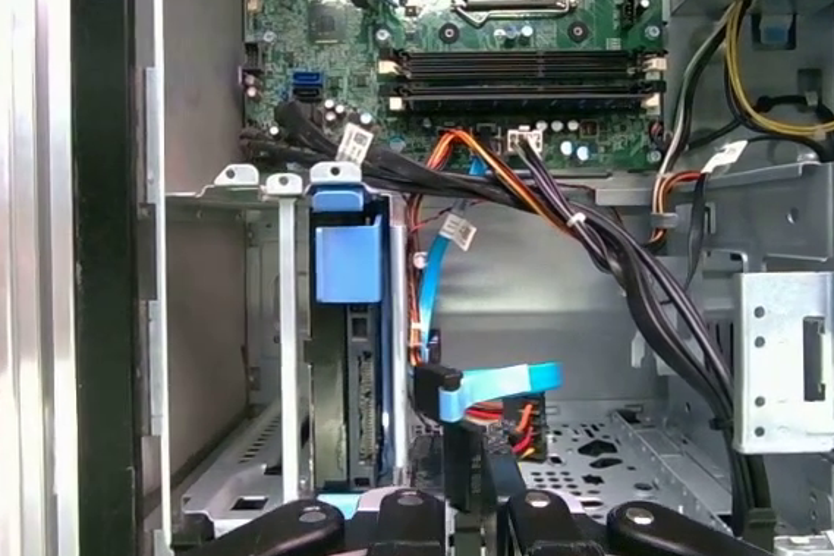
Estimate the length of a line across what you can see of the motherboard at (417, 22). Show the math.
Physical span: about 24.4 cm
Opposite edges: (245, 22), (663, 22)
Apparent span = 663 - 245 = 418 px
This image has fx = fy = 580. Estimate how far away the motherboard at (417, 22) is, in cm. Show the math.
Distance from the camera = focal length * physical span / apparent span = 580 * 24.4 / 418 = 33.9 cm
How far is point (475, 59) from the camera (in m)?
0.33
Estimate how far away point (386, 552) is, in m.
0.09
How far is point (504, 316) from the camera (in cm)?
35.6
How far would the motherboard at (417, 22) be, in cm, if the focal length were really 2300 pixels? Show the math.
Distance from the camera = focal length * physical span / apparent span = 2300 * 24.4 / 418 = 134.3 cm
